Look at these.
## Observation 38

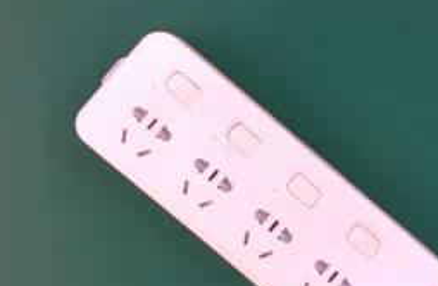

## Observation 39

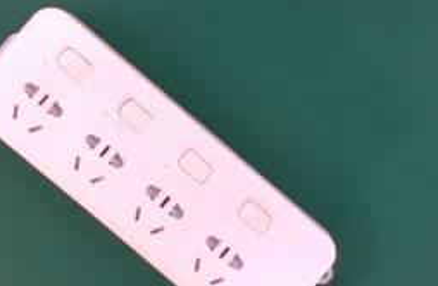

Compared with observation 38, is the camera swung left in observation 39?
no
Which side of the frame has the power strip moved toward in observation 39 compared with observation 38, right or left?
left
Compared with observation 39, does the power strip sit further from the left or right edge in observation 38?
left
